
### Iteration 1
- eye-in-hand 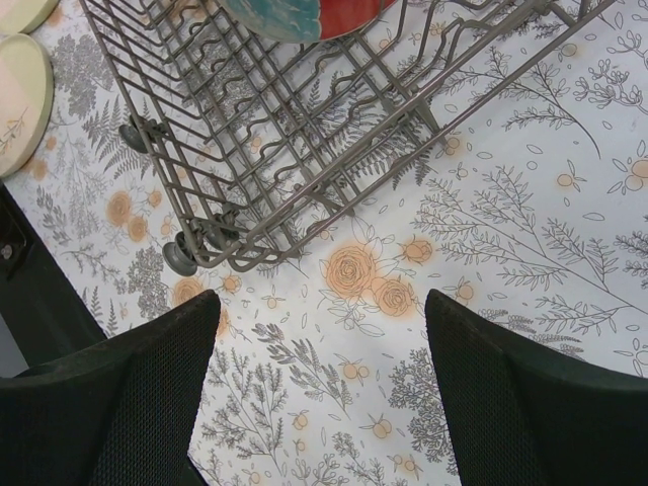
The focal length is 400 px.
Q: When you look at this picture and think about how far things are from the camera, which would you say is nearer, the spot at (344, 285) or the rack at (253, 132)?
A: the spot at (344, 285)
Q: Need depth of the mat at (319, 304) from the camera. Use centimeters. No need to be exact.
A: 33 centimetres
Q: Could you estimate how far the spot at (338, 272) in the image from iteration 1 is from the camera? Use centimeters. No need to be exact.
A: 32 centimetres
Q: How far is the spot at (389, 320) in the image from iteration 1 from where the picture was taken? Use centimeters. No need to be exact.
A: 30 centimetres

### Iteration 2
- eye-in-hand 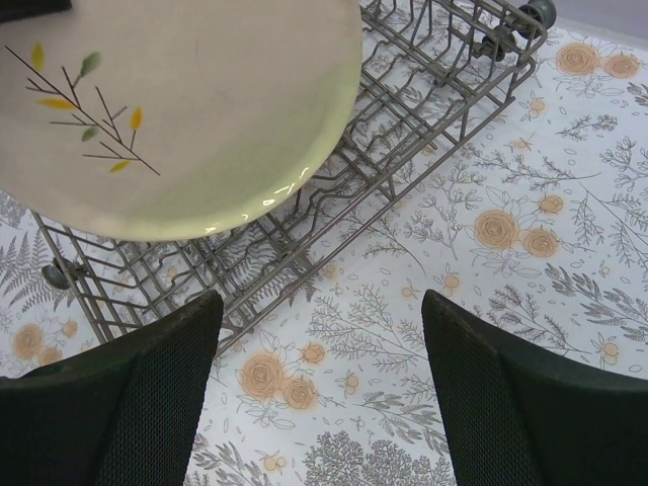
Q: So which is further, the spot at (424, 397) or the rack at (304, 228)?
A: the rack at (304, 228)
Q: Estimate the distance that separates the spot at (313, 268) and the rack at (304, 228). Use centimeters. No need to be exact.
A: 6 centimetres
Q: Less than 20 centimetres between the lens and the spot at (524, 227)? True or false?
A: false
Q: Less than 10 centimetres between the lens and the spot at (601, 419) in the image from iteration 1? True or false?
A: true
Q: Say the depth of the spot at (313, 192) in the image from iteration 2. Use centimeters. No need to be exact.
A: 43 centimetres

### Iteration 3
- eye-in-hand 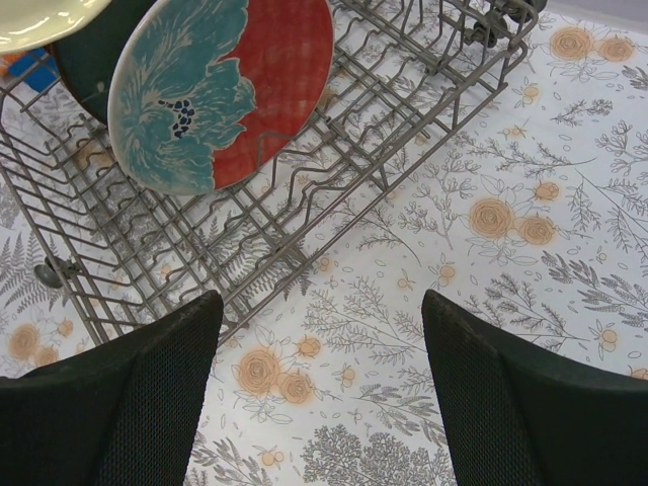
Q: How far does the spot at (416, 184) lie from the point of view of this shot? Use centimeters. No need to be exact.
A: 40 centimetres
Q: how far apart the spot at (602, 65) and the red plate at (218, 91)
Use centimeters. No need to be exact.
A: 37 centimetres
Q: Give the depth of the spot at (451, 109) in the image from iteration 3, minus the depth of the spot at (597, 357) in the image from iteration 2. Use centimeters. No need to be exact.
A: 8 centimetres

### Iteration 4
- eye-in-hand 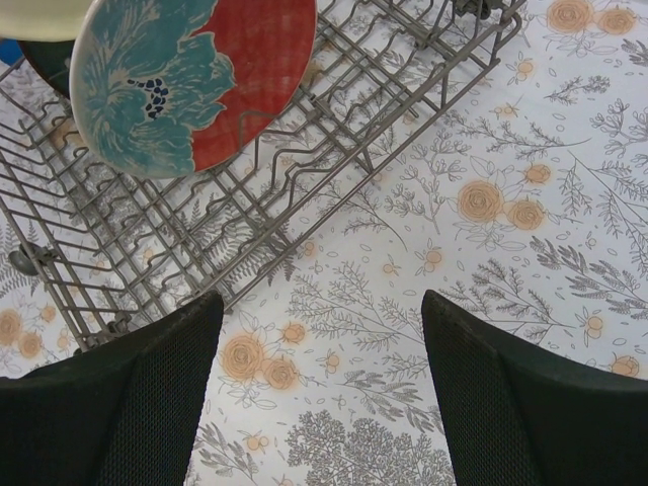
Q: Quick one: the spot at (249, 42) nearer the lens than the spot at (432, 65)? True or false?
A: true

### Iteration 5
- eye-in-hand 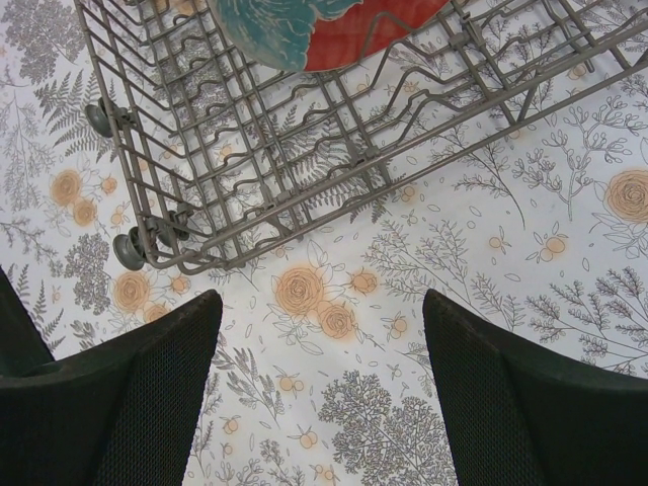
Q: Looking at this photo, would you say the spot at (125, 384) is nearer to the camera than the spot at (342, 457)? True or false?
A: true
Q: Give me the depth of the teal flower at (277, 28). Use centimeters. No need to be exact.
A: 30 centimetres
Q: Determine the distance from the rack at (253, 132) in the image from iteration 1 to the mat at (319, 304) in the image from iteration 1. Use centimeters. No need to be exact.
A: 17 centimetres
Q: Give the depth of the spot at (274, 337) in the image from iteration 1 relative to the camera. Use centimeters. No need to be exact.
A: 34 centimetres
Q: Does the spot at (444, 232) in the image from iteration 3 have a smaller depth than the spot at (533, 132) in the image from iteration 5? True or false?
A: false
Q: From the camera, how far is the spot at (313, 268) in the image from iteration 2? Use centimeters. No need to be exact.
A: 37 centimetres
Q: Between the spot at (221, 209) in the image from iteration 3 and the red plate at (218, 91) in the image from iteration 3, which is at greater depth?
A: the spot at (221, 209) in the image from iteration 3
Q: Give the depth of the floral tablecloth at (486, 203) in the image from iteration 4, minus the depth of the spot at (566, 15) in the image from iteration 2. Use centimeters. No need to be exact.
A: -6 centimetres
